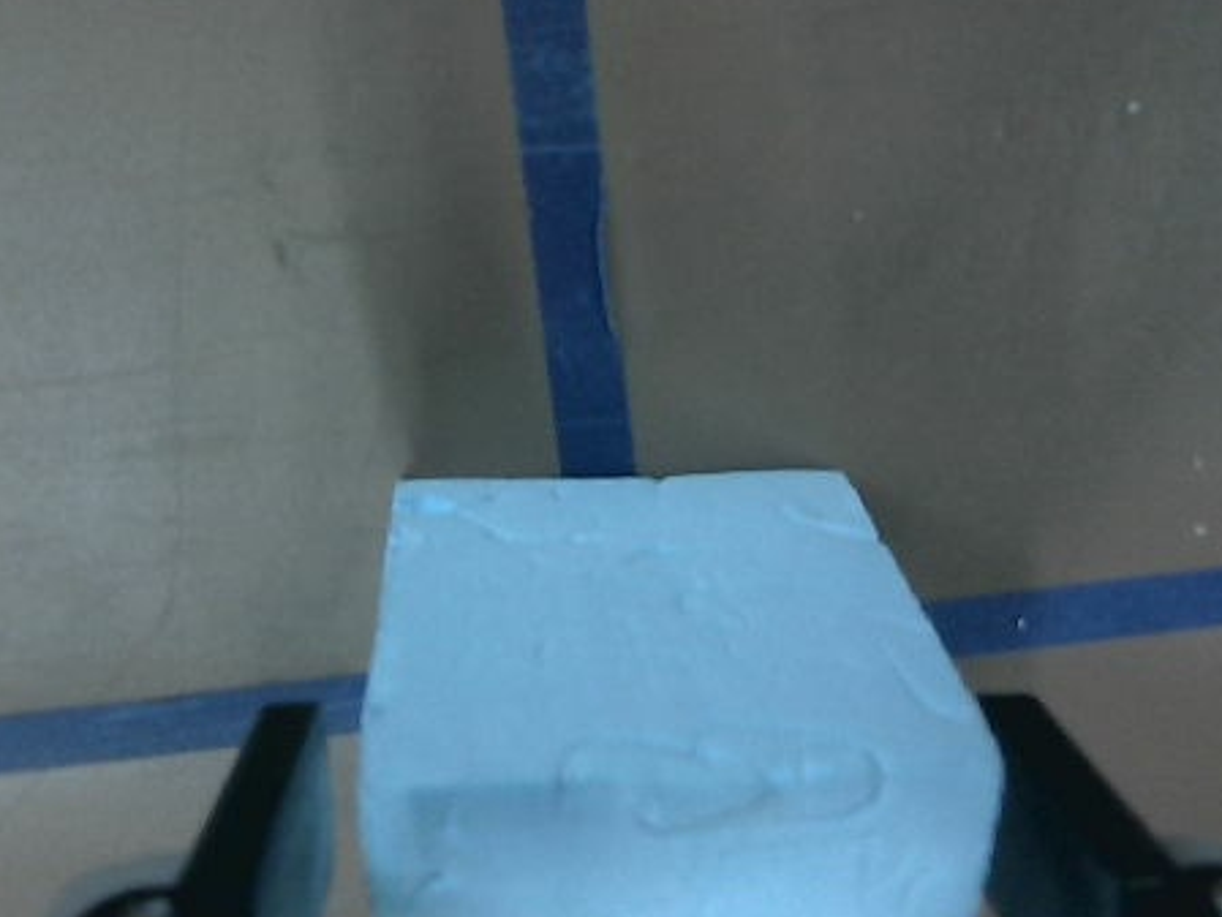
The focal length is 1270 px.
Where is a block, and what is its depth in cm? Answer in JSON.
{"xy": [668, 711], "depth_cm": 12.1}
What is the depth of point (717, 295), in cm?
16.0
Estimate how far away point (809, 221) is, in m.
0.16
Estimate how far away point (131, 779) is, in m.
0.18
